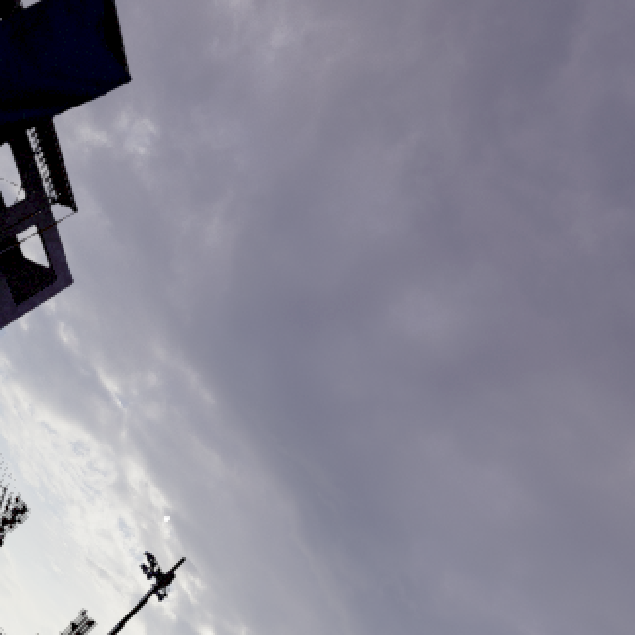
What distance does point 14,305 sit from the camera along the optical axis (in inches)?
960

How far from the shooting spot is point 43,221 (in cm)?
2430

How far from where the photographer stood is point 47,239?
24.8 m

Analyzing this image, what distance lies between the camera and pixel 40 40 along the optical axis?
19575 millimetres

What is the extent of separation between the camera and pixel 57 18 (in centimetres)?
1989

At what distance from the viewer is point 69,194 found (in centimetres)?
2305

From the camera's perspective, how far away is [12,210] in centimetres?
2288

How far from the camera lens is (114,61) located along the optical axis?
22.5m

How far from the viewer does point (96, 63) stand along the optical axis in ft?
71.8
